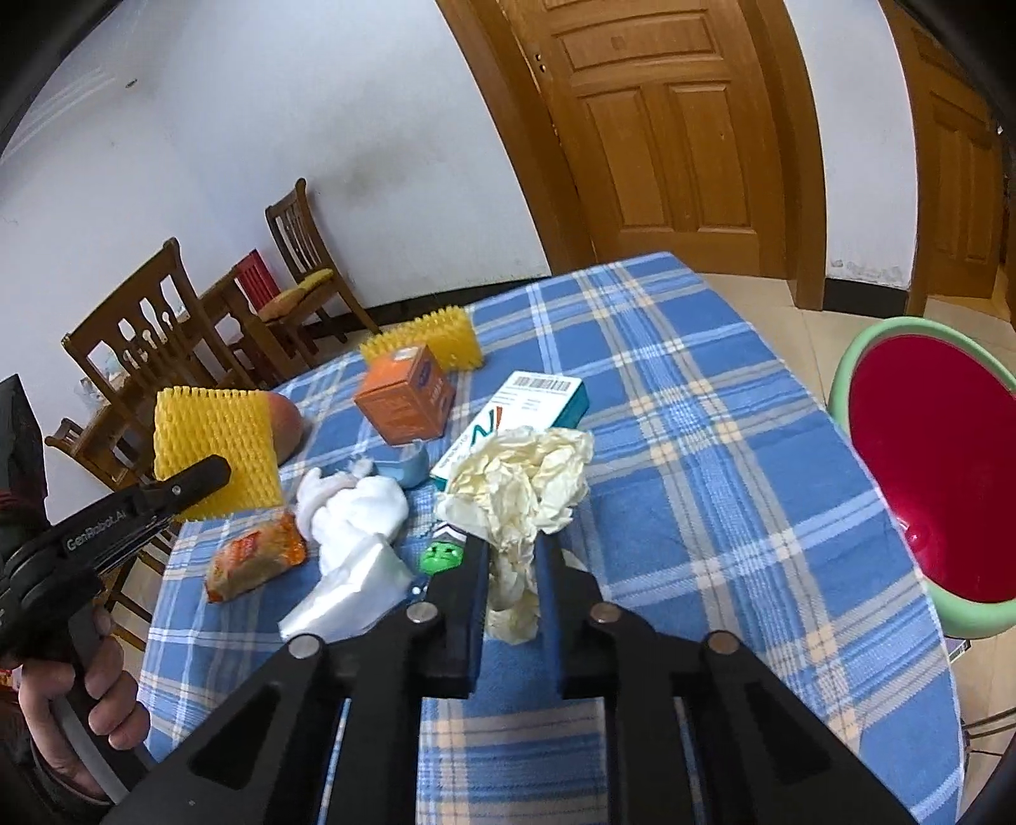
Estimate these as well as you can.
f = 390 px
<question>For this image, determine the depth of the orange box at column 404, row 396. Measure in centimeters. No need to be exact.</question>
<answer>Roughly 23 cm from the viewpoint.</answer>
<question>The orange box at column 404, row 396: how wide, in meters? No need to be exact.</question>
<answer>That'd be about 0.06 m.</answer>
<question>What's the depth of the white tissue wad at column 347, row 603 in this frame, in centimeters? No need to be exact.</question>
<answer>15 cm, roughly.</answer>
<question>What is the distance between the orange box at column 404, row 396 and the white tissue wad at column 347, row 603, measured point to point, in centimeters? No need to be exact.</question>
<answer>I'd say 12 cm.</answer>
